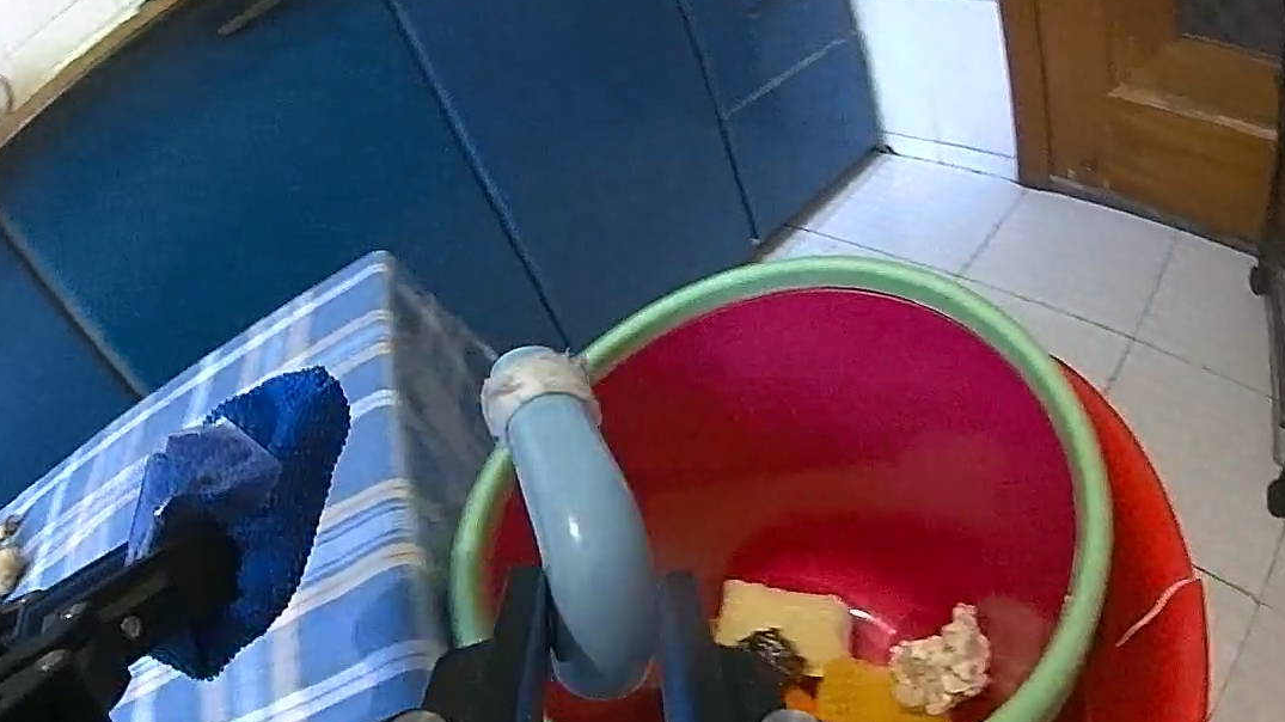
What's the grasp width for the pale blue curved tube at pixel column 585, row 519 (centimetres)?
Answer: The pale blue curved tube at pixel column 585, row 519: about 1.8 cm.
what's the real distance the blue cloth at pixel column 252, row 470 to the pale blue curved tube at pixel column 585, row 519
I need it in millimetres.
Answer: About 93 mm, straight-line.
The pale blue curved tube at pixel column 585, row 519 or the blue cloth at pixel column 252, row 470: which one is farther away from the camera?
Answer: It would be the blue cloth.
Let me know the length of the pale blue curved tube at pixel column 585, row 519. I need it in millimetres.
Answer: Roughly 58 mm at its longest.
